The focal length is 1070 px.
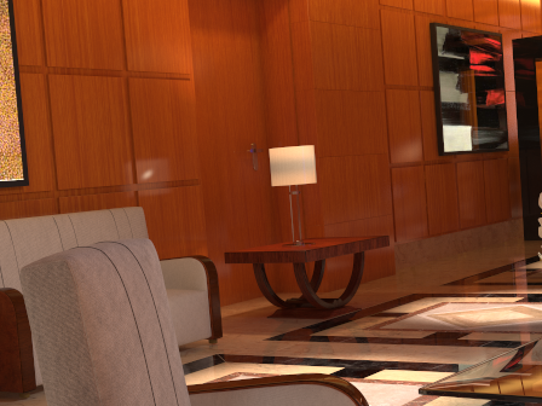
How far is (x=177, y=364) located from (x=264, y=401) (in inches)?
9.2

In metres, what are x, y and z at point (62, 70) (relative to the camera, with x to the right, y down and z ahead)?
(-1.37, -0.87, 7.03)

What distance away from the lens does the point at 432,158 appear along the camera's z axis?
11776 mm

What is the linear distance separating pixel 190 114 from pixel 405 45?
154 inches

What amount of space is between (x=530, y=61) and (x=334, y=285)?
5.21 meters

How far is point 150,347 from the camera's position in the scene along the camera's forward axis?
2306 millimetres

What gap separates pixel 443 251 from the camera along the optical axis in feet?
39.5

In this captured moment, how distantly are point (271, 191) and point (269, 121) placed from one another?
631 mm

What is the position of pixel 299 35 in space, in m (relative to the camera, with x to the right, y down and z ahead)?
(0.24, -1.46, 9.47)

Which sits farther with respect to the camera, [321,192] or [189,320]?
[321,192]

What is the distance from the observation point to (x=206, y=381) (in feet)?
18.8

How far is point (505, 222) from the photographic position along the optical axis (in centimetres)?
1362

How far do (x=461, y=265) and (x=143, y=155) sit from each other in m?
4.54

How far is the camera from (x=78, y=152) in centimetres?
708

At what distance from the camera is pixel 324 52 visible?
9607 millimetres

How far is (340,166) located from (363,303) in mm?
1681

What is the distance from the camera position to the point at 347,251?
25.9ft

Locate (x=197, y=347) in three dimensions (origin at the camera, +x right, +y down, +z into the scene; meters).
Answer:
(-0.48, 0.94, 6.91)

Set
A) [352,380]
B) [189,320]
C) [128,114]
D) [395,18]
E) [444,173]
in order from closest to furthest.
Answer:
[352,380] → [189,320] → [128,114] → [395,18] → [444,173]

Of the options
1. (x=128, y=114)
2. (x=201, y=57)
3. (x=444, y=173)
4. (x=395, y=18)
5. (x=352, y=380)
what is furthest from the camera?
(x=444, y=173)

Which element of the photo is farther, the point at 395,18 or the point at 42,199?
the point at 395,18

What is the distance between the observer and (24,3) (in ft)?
22.1
